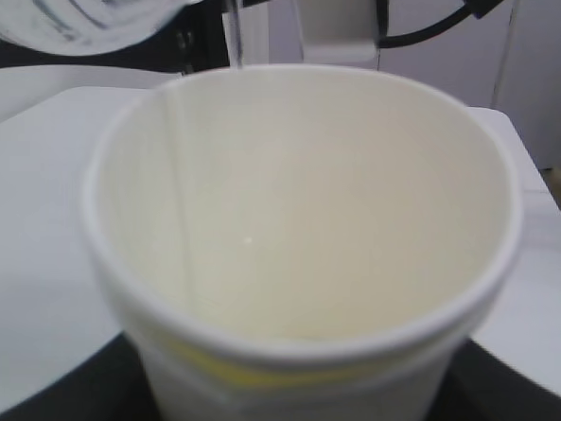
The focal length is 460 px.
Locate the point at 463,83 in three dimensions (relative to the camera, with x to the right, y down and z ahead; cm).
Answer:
(49.8, -34.6, 127.0)

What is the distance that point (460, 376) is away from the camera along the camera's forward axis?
0.07 meters

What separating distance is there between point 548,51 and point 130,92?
1085 millimetres

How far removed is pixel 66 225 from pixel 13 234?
3.6 centimetres

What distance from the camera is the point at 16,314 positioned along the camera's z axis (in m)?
0.27

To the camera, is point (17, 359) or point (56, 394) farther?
point (17, 359)

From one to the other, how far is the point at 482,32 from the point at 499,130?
84.5 centimetres

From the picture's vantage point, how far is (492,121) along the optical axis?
0.51 m

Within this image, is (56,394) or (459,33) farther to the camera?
(459,33)

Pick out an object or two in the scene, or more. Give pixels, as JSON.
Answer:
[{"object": "water", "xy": [179, 179]}]

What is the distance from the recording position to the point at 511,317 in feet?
0.87

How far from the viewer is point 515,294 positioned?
0.916 ft

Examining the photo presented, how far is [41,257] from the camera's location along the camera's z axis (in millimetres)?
318

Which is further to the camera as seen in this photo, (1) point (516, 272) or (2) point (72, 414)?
(1) point (516, 272)

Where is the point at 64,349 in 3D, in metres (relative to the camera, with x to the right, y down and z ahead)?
(-0.114, 0.074, 0.251)

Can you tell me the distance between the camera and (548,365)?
23.6 centimetres

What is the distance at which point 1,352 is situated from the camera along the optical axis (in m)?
0.25

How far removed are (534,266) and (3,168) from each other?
17.52 inches
